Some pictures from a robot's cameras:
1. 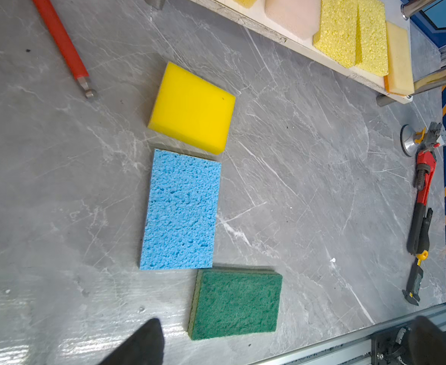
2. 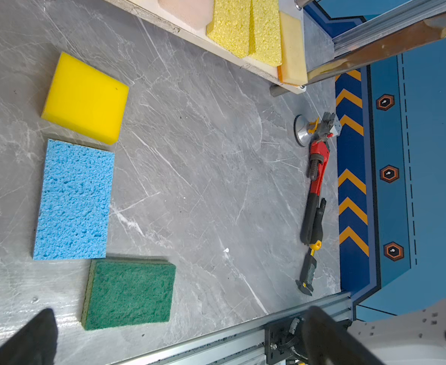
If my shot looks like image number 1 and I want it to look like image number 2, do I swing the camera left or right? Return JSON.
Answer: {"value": "right"}
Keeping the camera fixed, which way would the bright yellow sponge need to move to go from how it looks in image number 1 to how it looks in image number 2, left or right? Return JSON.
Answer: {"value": "left"}
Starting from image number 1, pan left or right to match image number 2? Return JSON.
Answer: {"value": "right"}
